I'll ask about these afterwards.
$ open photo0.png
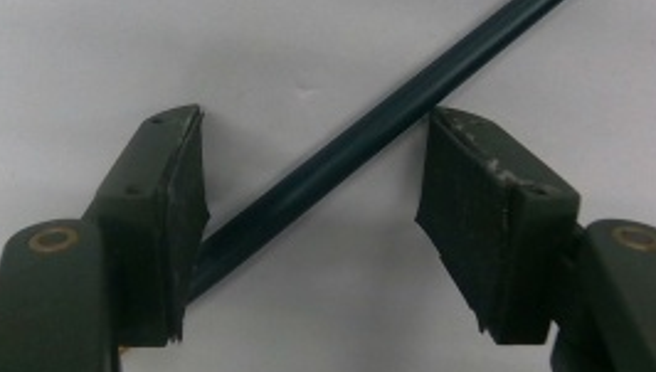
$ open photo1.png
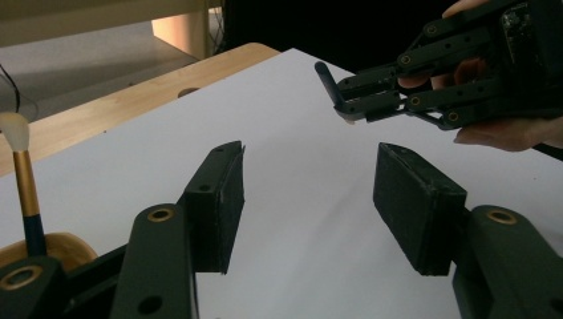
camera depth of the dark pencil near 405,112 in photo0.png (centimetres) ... 9.9
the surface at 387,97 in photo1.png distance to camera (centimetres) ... 17.2
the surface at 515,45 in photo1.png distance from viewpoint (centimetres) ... 14.7
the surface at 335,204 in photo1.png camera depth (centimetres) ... 30.9
